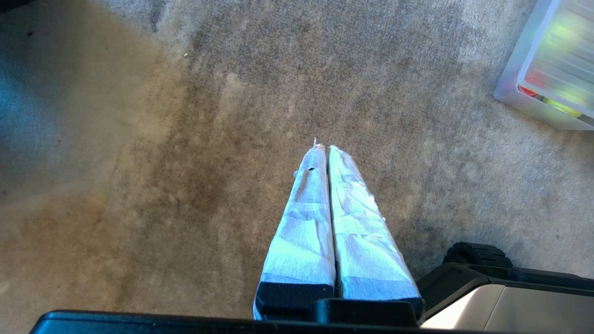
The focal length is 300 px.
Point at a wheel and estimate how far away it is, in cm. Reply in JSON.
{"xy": [467, 253], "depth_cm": 52.9}
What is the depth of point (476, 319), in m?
0.34
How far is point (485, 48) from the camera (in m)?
0.58
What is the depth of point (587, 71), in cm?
53.3
